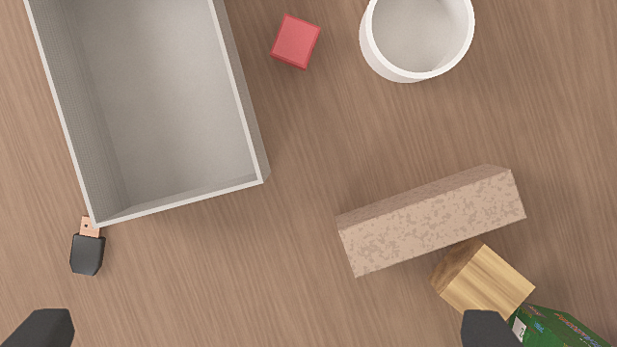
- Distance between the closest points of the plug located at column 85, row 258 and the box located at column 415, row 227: 14.4cm
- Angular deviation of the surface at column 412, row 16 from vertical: 90 degrees
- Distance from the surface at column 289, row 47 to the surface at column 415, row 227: 12.4cm
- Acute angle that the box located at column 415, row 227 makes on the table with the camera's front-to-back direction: 71 degrees
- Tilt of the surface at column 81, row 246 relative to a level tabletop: 0 degrees
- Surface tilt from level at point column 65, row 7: 90 degrees
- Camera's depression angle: 85 degrees
